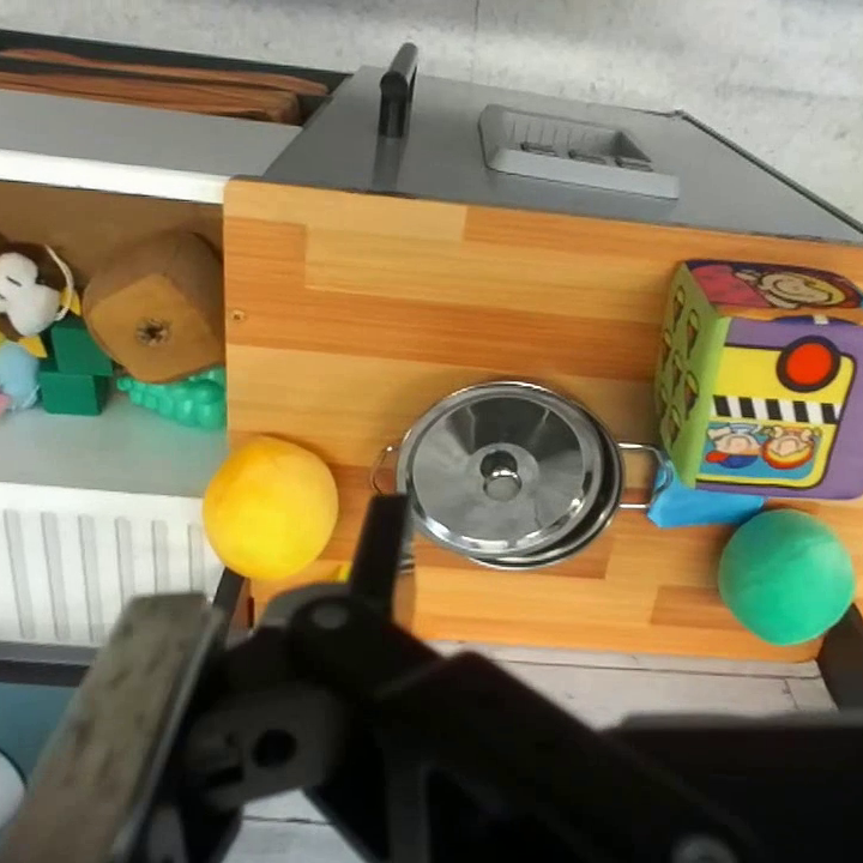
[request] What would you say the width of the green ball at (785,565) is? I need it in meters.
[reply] 0.063 meters
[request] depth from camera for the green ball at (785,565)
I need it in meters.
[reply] 0.423 meters
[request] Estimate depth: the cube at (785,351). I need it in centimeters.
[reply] 35.0 centimeters
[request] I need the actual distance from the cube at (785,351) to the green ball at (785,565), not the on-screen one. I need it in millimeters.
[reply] 123 millimeters
